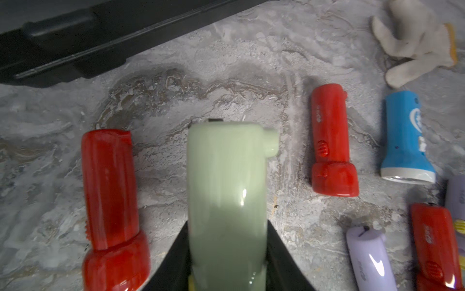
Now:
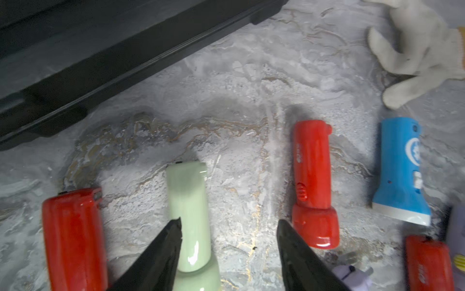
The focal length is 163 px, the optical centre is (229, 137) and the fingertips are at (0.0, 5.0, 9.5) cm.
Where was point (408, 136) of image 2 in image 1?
[411, 106]
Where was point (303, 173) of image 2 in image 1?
[324, 131]
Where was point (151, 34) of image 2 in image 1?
out of view
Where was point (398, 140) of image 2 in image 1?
[403, 109]
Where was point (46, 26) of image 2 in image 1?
out of view
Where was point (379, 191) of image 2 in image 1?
[387, 157]
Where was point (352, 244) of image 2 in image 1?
[363, 208]
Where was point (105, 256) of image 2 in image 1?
[136, 201]
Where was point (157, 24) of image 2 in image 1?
out of view
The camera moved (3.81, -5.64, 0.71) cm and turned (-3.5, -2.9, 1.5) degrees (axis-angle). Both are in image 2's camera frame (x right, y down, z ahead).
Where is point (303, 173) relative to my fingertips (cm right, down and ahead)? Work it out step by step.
Same point in image 1: (324, 131)
Lens distortion: small
Corrected for the turn = (324, 131) rotated by (3.5, 2.9, -1.5) degrees = (336, 118)
Parallax in y = 118 - 173 = -55 px
Pixels from centre = 118 - 137 = -19 px
Depth = (focal length · move down - pixels from centre · move ahead) / parallax = (163 · (-5.64) - (-19) · 0.71) / (-55) = (-919.32 - (-13.49)) / (-55) = -905.83 / (-55) = 16.5 cm
Right of the camera ≈ 7.6 cm
Down from the camera ≈ 3.4 cm
From the fingertips = (right, down, depth) - fingertips = (7.6, 3.4, 16.5) - (0.0, 5.0, 9.5) = (7.6, -1.6, 7.0) cm
Would the fingertips close on that exact spot? no
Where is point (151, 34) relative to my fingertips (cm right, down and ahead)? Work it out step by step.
Same point in image 1: out of view, so can't triangulate
Estimated depth ≈ 11.1 cm
Right of the camera ≈ -5.3 cm
Down from the camera ≈ -6.6 cm
From the fingertips = (right, down, depth) - fingertips = (-5.3, -6.6, 11.1) - (0.0, 5.0, 9.5) = (-5.3, -11.6, 1.6) cm
Would the fingertips close on that exact spot? no
